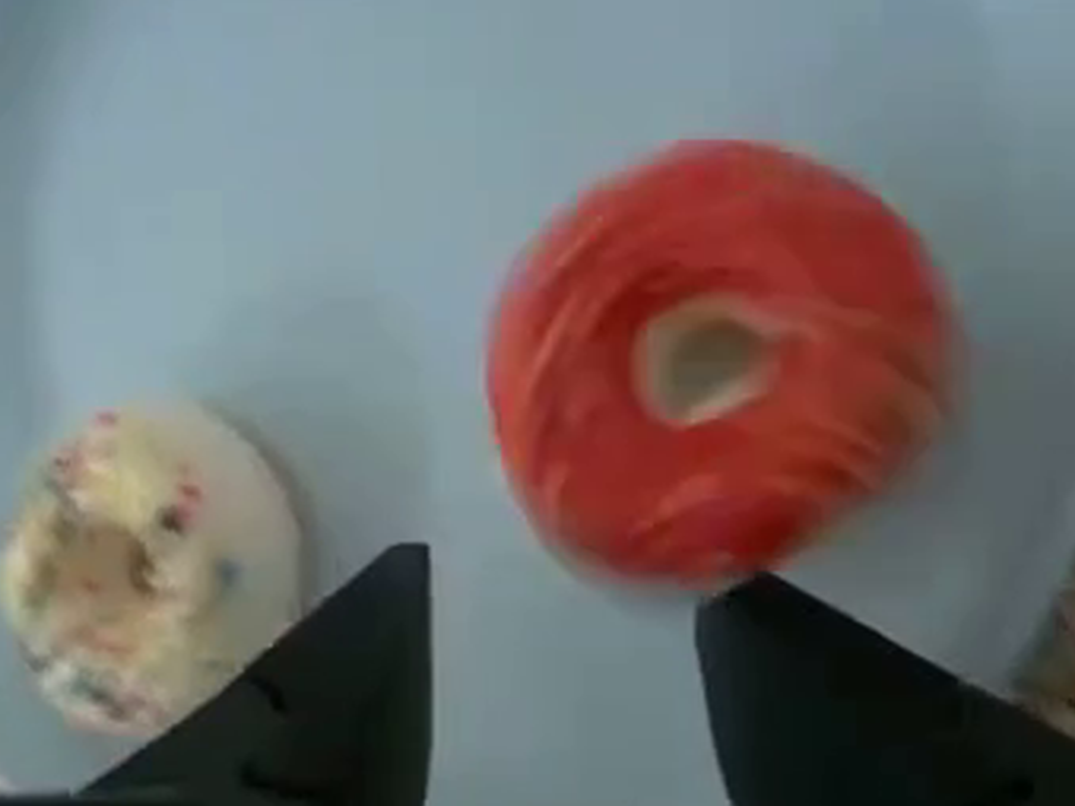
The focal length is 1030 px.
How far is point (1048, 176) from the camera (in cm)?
10.8
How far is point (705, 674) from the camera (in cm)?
10.3
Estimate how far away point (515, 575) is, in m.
0.139
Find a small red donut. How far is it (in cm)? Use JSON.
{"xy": [721, 356], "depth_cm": 11.3}
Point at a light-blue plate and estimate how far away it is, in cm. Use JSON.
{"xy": [410, 93], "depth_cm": 14.9}
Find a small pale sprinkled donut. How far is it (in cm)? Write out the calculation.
Position in the image: (137, 563)
Opposite edges: (27, 665), (265, 455)
Span in pixels = √((265 - 27)² + (665 - 455)²) = 317 px
True span ≈ 4.8 cm
Distance from the camera = focal length × true span / span in pixels = 1030 × 4.8 / 317 = 15.6 cm
